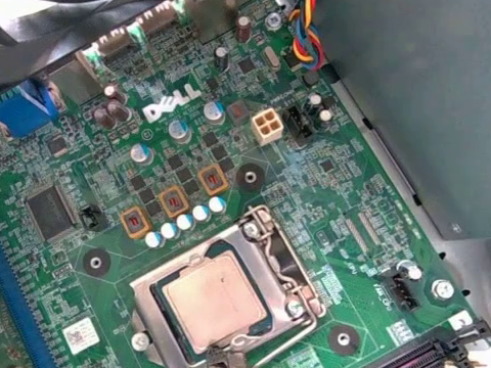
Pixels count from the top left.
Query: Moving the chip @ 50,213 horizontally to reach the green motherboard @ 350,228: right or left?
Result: Right
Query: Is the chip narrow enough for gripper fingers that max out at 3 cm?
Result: Yes
